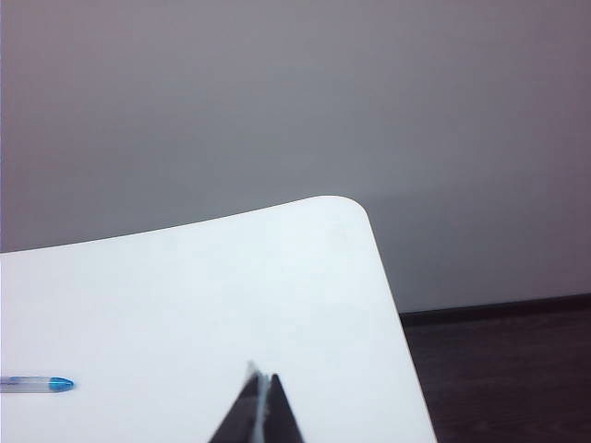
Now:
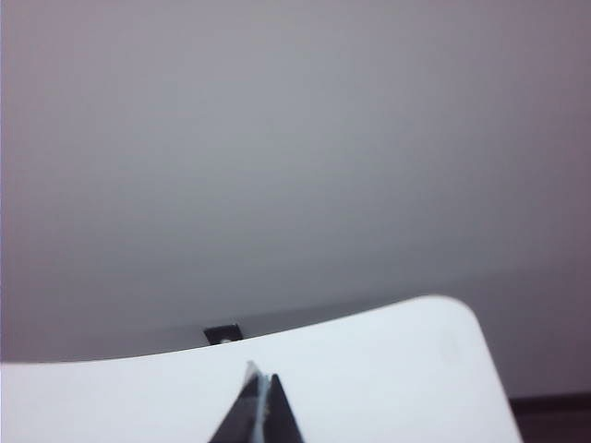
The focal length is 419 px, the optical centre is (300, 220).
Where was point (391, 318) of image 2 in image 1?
[283, 216]
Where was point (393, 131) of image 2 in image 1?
[302, 32]
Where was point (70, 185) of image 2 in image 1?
out of view
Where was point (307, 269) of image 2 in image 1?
[206, 183]
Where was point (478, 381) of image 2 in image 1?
[361, 268]
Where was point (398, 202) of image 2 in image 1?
[303, 114]
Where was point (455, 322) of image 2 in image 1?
[345, 218]
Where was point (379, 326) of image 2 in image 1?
[271, 222]
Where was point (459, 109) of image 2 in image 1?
[369, 15]
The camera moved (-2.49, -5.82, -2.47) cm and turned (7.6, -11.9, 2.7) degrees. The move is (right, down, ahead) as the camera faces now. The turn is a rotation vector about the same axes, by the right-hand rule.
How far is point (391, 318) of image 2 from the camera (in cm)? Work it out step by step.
In image 1: (283, 216)
Lens distortion: small
With the camera's turn undone = (283, 216) rotated by (-7.6, 11.9, -2.7) degrees = (372, 271)
Shift in y = 271 − 318 = -47 px
Pixels from centre = 271 − 220 = 51 px
Depth = (focal length × move down − pixels from centre × move ahead) / shift = (419 × (-5.82) − 51 × (-2.47)) / (-47) = (-2438.58 − (-125.97)) / (-47) = -2312.61 / (-47) = 49.2 cm
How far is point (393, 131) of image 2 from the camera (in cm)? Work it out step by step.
In image 1: (302, 32)
Lens distortion: small
With the camera's turn undone = (302, 32) rotated by (-7.6, 11.9, -2.7) degrees = (381, 91)
Shift in y = 91 − 131 = -40 px
Pixels from centre = 91 − 220 = -129 px
Depth = (focal length × move down − pixels from centre × move ahead) / shift = (419 × (-5.82) − (-129) × (-2.47)) / (-40) = (-2438.58 − 318.63) / (-40) = -2757.21 / (-40) = 68.9 cm
